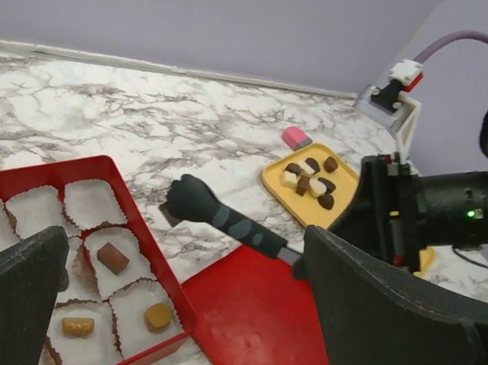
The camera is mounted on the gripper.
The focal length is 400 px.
Prompt: If someone looks at a mirrored copy of this photo, which side, left or right, should they search for the red box at (0, 183)?
Response: right

Prompt: To get the red lid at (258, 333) closer to the gripper, should someone slide it left or right in the camera image?
Response: left

